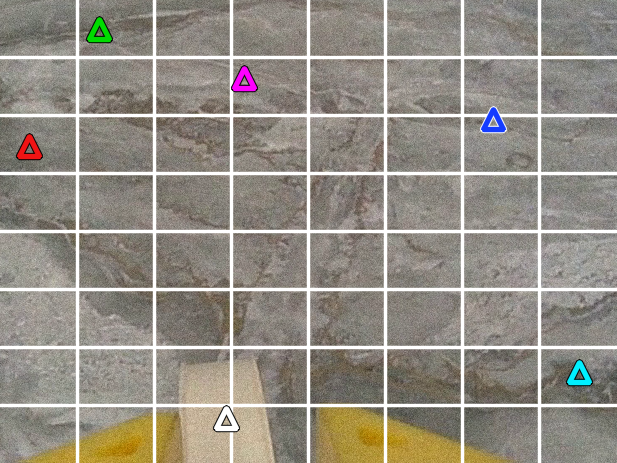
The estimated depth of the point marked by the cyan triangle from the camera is 11.8 inches.
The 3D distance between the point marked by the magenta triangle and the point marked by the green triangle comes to 4.9 inches.
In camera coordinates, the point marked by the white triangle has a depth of 3.9 inches.
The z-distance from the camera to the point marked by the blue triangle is 15.1 inches.
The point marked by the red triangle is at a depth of 15.2 inches.
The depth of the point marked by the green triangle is 17.6 inches.
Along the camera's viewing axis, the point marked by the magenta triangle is 16.2 inches out.
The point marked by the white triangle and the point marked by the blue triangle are 12.7 inches apart.
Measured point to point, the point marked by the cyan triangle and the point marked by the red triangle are 12.7 inches apart.
